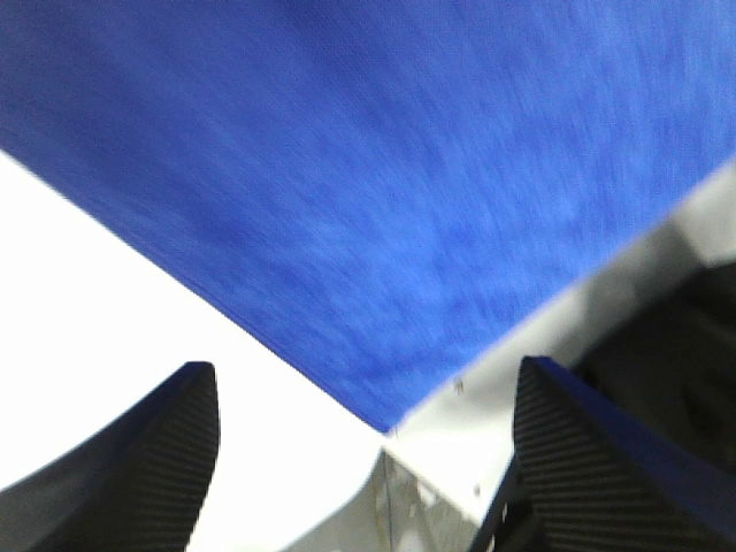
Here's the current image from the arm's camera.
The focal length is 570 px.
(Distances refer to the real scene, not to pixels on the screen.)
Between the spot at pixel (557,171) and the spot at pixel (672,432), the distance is 0.252 m.
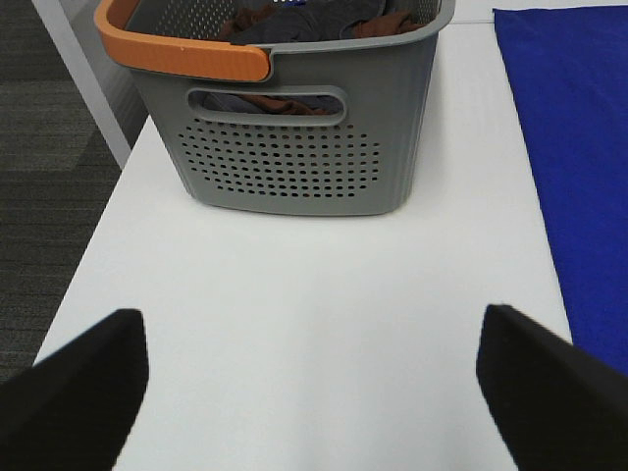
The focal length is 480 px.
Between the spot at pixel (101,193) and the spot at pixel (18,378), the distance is 1.463 m.
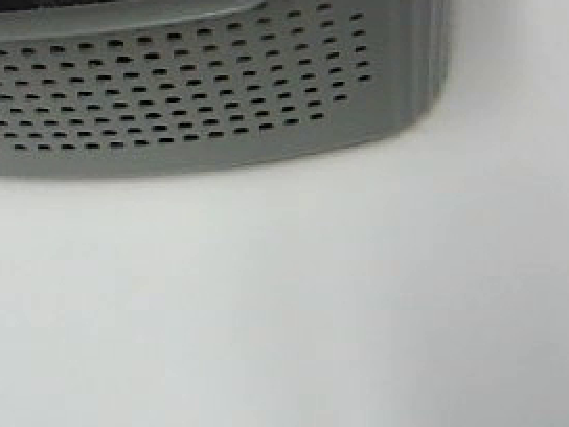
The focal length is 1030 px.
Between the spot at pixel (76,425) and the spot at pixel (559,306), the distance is 0.193 m.
